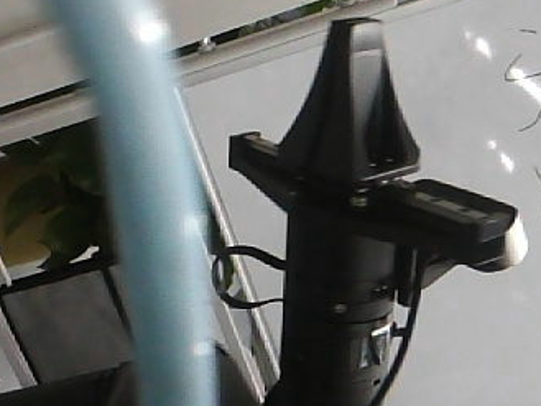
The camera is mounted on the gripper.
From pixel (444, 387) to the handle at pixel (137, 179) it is 47.8 in.
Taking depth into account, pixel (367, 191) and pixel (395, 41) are 27.0 in apart.
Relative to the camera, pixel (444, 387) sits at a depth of 47.6 in.
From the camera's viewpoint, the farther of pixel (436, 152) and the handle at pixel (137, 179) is pixel (436, 152).
